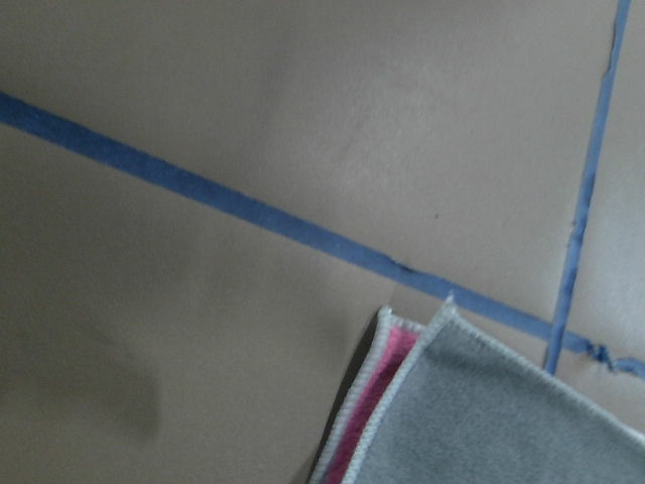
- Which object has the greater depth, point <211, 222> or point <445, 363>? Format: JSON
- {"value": "point <445, 363>"}
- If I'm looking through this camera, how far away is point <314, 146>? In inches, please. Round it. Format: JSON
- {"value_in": 8}
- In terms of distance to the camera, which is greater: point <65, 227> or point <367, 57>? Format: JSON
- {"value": "point <367, 57>"}
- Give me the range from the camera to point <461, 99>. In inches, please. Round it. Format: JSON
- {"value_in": 9}
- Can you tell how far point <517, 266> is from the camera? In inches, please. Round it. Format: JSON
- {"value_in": 10}
